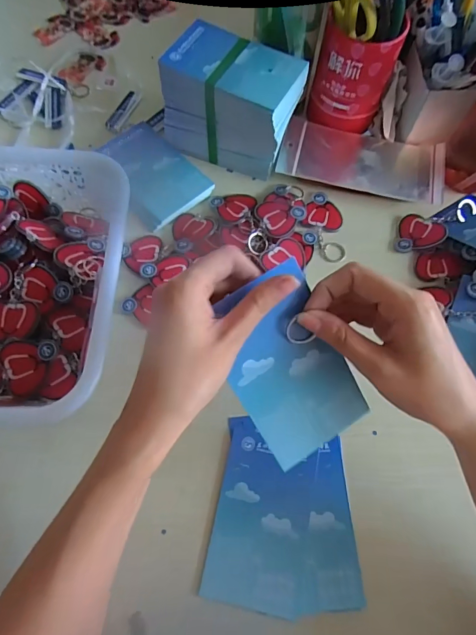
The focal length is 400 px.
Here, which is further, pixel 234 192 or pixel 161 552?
pixel 234 192

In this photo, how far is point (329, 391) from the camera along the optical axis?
0.29 m

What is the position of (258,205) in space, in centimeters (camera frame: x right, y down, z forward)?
(2.4, -13.1, 46.6)

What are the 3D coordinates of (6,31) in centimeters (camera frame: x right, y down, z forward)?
(-33.5, -41.3, 57.7)

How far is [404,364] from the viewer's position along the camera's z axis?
0.24 m

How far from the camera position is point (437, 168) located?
1.585 feet

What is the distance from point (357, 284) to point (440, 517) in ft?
0.77

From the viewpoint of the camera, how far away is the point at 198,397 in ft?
0.75

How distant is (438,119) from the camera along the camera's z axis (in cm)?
51.4

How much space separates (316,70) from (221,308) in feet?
1.30

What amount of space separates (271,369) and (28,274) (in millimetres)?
258

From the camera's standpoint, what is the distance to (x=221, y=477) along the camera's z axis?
35.9 cm

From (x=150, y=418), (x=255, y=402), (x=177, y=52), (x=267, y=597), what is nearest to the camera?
(x=150, y=418)

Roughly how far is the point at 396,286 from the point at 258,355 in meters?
0.10

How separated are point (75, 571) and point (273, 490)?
6.95 inches

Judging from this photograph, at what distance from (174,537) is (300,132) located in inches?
18.70

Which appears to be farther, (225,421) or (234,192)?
(234,192)

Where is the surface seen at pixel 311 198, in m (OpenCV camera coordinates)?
(0.088, -0.143, 0.481)

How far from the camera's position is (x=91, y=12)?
0.61 metres

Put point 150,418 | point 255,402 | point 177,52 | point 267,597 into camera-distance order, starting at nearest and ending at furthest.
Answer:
point 150,418, point 255,402, point 267,597, point 177,52

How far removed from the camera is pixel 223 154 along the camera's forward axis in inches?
19.11

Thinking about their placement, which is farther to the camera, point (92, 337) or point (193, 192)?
point (193, 192)

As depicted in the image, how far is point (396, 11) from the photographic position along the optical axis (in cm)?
38.7
